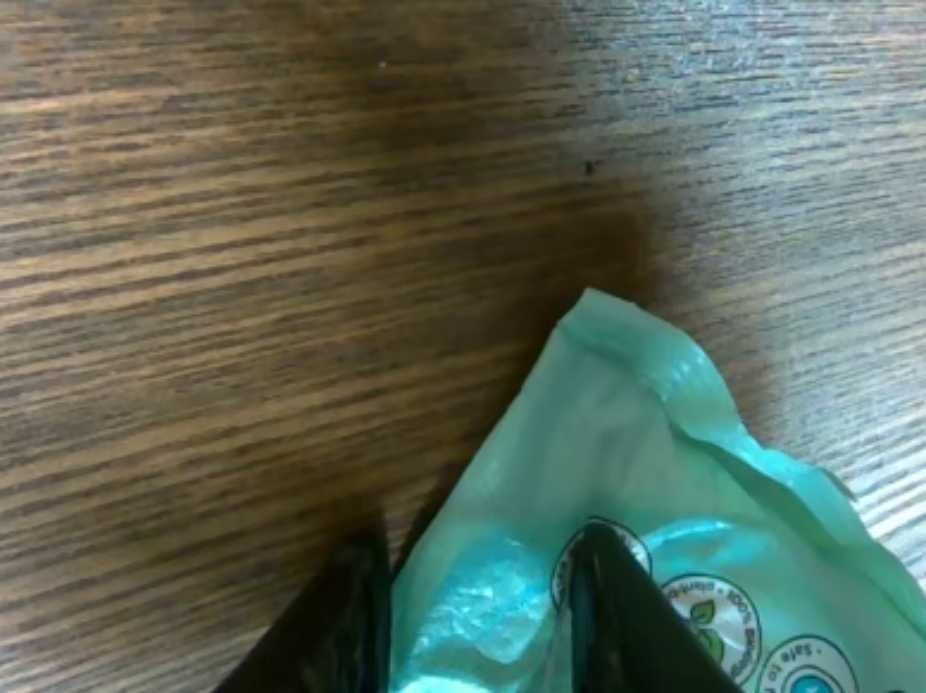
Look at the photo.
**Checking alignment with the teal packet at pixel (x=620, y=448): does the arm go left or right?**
Right.

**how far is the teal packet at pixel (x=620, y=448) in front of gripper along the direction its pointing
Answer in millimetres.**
Approximately 10 mm.

